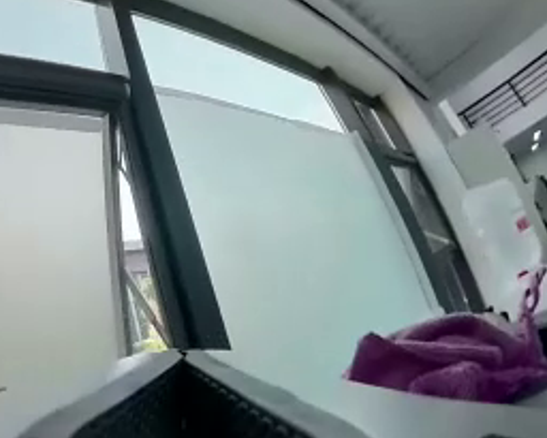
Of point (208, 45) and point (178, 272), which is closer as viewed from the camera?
point (178, 272)

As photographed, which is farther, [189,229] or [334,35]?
[334,35]

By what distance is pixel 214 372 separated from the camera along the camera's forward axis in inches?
3.64

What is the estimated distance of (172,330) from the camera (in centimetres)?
64.2

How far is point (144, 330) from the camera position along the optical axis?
0.716 meters

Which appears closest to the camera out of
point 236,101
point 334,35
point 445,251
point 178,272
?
point 178,272

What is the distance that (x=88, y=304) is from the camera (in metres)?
0.668

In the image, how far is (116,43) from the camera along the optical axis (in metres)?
0.852

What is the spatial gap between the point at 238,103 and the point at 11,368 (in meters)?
1.277

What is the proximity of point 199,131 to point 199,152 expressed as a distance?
0.096m

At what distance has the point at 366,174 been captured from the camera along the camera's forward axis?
203.1cm

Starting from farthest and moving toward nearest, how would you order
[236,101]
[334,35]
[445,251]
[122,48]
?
[445,251] → [334,35] → [236,101] → [122,48]

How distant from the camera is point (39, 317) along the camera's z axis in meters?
0.573

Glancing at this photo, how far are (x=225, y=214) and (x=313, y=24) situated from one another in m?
1.445

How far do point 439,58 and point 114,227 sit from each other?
12.139 ft

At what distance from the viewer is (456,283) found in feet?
7.702

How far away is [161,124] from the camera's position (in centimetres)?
80.8

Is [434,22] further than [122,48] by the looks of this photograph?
Yes

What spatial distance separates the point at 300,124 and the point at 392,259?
86.3 cm

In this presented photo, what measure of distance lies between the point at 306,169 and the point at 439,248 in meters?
1.392

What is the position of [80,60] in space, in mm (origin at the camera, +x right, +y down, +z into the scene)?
(-585, -506, 815)

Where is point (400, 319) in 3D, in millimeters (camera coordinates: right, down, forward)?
(631, 486, 1590)

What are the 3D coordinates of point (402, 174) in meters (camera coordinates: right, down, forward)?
(1.001, -0.331, 2.515)
